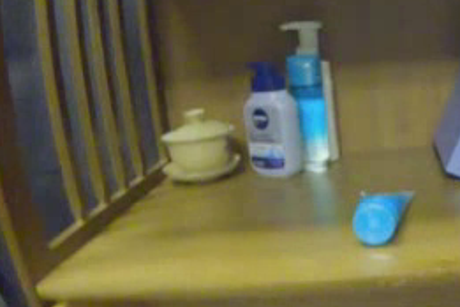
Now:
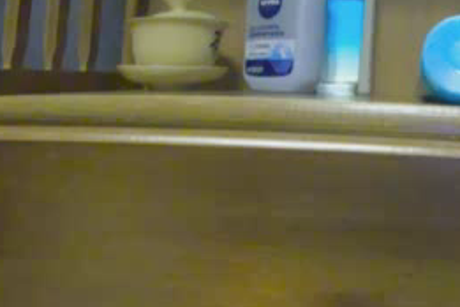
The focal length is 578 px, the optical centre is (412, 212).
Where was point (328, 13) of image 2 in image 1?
[301, 117]
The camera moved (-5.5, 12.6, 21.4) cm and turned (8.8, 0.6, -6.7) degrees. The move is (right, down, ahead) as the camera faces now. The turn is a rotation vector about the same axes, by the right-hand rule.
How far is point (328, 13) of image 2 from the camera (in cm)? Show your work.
In image 1: (301, 117)
Lens distortion: too large to triangulate
Depth ≈ 40.5 cm
